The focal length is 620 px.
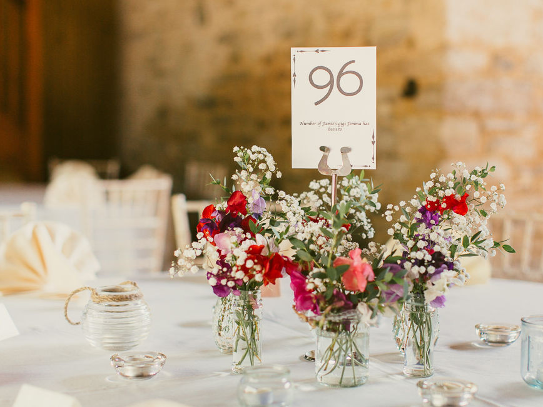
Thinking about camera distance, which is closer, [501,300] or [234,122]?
[501,300]

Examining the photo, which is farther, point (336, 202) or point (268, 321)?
point (268, 321)

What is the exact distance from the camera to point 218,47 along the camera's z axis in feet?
16.1

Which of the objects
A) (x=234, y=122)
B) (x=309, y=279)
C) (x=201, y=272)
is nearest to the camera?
(x=309, y=279)

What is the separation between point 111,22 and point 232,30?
266 cm

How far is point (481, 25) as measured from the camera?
3.08 meters

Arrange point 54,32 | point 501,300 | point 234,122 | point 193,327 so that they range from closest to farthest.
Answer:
point 193,327 → point 501,300 → point 234,122 → point 54,32

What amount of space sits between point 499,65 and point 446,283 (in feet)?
8.14

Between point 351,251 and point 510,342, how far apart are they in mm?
505

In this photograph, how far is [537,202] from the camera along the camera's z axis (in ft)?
10.4

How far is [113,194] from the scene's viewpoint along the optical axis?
11.3ft

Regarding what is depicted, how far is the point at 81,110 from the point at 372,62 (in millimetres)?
6362

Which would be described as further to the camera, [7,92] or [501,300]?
[7,92]

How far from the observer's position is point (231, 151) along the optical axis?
4.81 metres

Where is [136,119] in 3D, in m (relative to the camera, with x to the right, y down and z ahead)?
(-1.37, -0.85, 6.35)

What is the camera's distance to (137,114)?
6.32 metres

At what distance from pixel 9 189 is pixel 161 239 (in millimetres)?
2146

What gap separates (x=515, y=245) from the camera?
10.5 feet

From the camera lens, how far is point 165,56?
5.69 metres

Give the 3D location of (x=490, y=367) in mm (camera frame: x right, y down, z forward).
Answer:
(378, 285, 1074)

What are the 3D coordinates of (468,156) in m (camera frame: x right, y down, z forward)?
(1.00, -0.24, 3.15)

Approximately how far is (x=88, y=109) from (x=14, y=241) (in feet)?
18.3

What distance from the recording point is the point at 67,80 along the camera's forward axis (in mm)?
6889
